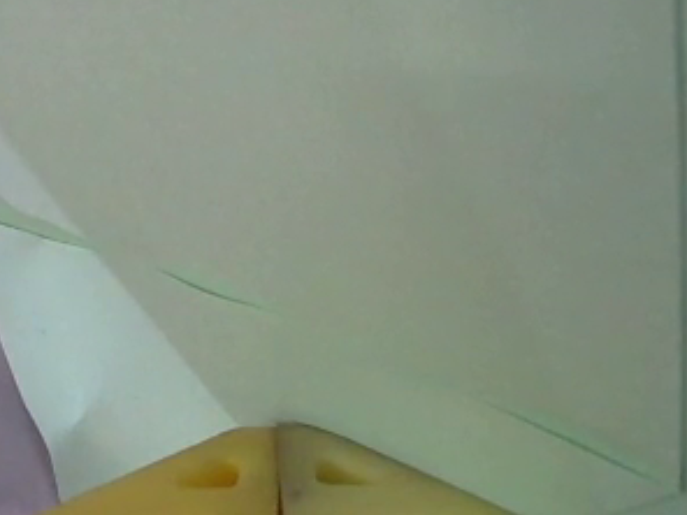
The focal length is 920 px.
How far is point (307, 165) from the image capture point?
0.250 ft

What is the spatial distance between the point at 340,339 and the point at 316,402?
0.43 inches

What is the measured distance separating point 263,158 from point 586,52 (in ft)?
0.115

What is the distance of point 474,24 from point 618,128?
1.1 centimetres

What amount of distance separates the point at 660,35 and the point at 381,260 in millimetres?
31

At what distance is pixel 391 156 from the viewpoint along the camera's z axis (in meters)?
0.068

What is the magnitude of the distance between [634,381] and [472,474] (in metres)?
0.022

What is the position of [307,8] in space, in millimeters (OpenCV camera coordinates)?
(-3, -19, 68)

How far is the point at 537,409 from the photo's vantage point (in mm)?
69

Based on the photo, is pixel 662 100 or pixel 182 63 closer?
pixel 662 100

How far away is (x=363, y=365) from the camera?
82 millimetres

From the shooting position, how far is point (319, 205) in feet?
0.253

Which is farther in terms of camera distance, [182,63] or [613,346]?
[182,63]

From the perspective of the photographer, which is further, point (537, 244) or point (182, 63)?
point (182, 63)

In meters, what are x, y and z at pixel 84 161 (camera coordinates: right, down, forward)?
(-0.031, -0.011, 0.105)

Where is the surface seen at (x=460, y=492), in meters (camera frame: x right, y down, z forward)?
(0.010, 0.019, 0.080)

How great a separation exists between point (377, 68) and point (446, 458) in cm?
3.4

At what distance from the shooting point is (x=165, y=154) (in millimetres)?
92

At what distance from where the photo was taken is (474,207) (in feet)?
0.211

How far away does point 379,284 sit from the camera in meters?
0.076

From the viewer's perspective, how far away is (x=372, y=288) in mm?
76
